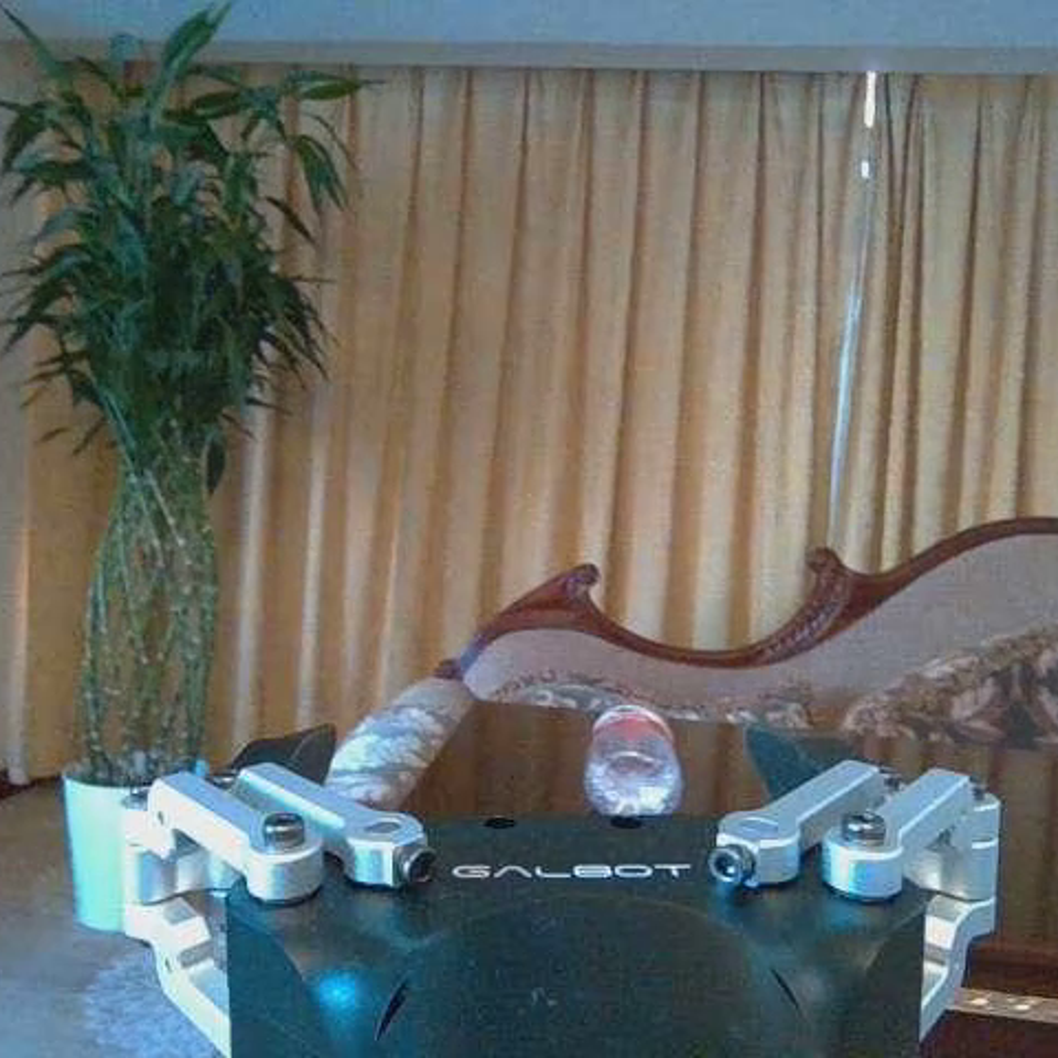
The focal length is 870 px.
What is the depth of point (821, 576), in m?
2.06
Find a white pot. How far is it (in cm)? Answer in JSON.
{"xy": [91, 805], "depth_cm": 194.2}
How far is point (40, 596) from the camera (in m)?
2.76
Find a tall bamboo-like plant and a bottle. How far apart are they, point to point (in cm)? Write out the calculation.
Tall bamboo-like plant: pixel (166, 298), depth: about 192.6 cm
Bottle: pixel (631, 765), depth: about 59.8 cm
Gap across the image: about 108.5 cm
Depth gap = 192.6 - 59.8 = 132.8 cm
Straight-line distance = sqrt(gap across the image^2 + depth gap^2) = sqrt(108.5^2 + 132.8^2) = 171.5 cm
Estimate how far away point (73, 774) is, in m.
1.97
